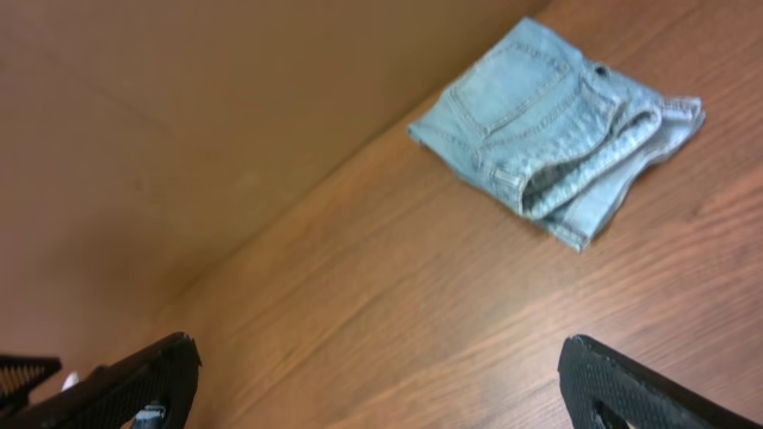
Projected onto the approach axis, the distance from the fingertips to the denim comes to 38.8 centimetres.
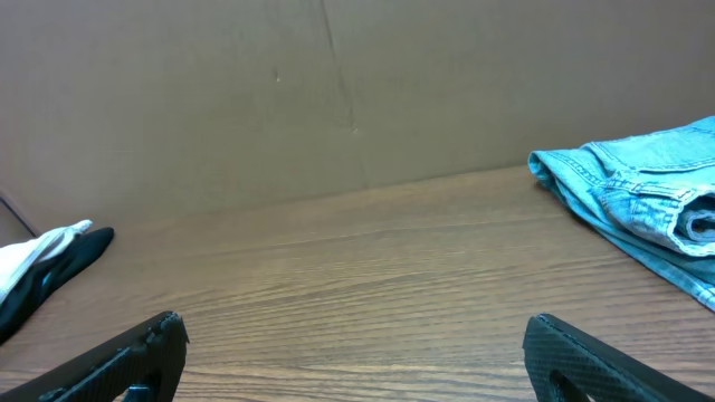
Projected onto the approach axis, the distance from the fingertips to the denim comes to 24.4 centimetres.
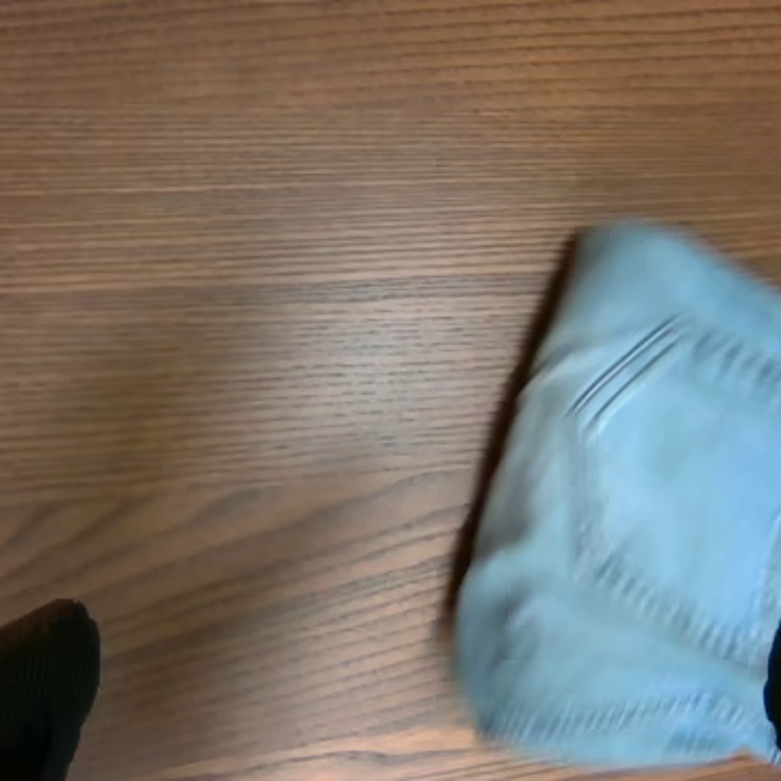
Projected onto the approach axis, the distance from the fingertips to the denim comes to 23.5 centimetres.
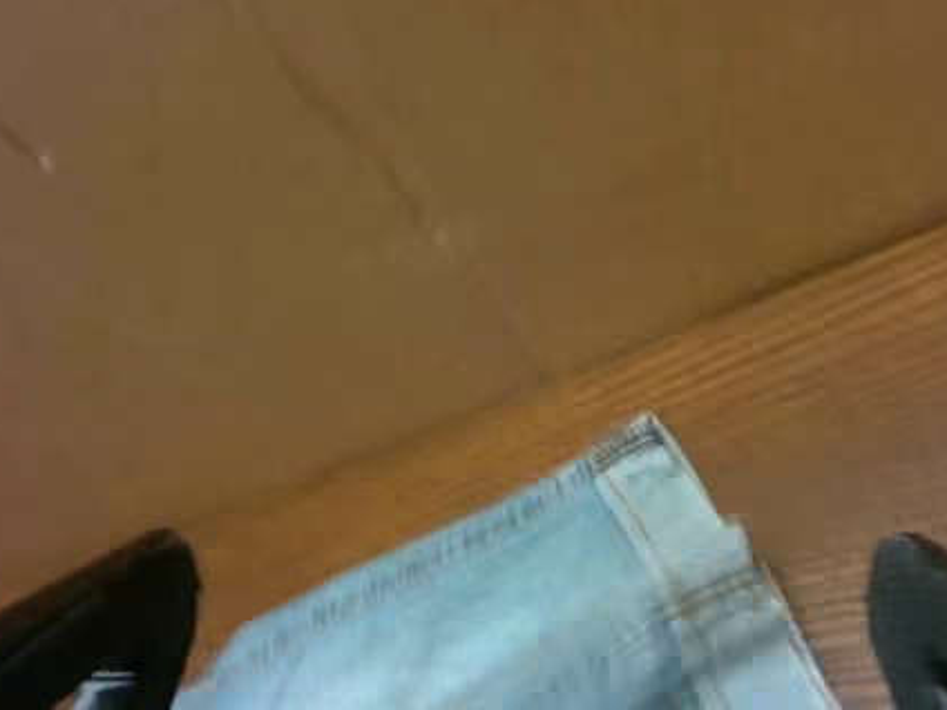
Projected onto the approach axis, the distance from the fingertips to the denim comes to 13.5 centimetres.
